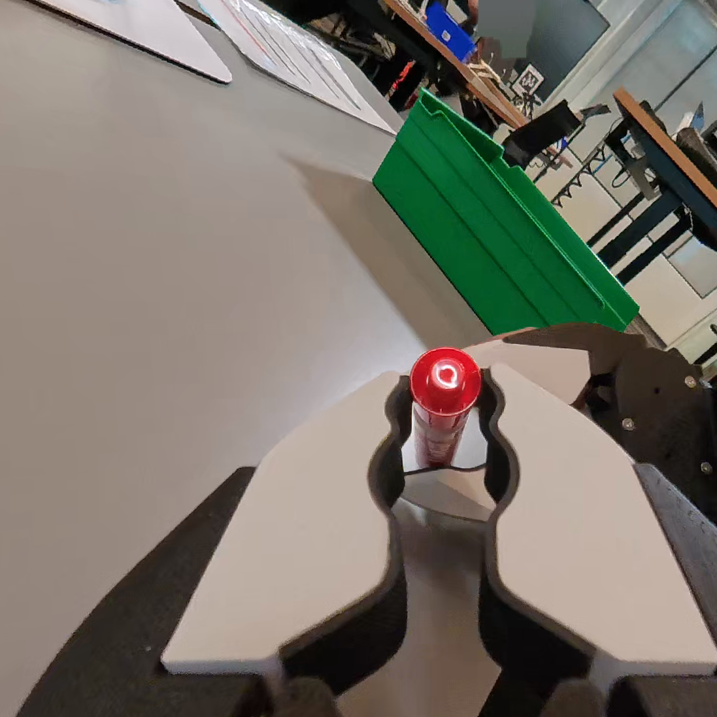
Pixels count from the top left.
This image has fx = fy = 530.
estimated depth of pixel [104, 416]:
20.3 cm
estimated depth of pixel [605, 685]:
5.5 cm
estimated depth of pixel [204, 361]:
25.2 cm
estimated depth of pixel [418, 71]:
337.2 cm
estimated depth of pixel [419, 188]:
54.9 cm
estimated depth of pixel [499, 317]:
50.6 cm
